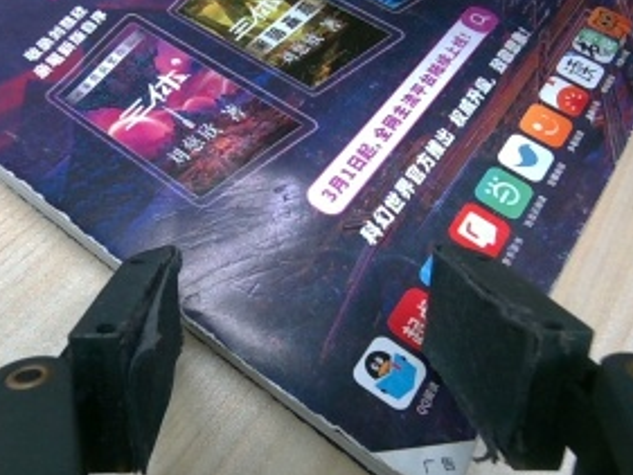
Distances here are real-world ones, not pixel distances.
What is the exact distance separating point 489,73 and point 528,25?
1.16 inches

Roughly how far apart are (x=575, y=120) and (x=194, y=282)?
4.85 inches

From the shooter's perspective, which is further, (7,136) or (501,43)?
(501,43)

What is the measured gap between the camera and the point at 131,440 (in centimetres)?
6.3

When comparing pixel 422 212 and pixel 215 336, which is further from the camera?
pixel 422 212

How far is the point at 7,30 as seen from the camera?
136 millimetres

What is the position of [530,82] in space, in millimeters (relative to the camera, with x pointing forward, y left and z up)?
(159, -65, 48)

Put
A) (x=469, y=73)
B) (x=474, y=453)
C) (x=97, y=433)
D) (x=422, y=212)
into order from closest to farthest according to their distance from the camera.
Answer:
1. (x=97, y=433)
2. (x=474, y=453)
3. (x=422, y=212)
4. (x=469, y=73)

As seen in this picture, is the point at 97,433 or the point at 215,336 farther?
the point at 215,336

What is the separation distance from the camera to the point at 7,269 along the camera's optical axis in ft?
0.355

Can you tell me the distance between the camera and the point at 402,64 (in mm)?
153

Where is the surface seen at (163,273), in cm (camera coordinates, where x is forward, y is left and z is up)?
(8.1, 2.6, -0.6)

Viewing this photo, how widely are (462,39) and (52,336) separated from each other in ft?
0.487

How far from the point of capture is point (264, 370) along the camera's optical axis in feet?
0.333

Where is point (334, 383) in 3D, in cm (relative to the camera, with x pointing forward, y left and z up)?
(10.3, -0.3, -3.1)

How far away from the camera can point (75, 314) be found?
10.6 centimetres

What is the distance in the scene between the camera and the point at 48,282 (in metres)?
0.108

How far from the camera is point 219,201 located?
0.391 ft

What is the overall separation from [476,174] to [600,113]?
0.170 ft

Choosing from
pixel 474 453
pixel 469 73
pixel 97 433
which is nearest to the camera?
pixel 97 433

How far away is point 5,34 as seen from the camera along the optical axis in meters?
0.135

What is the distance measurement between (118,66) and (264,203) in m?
0.062

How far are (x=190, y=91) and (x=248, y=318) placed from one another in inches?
2.71
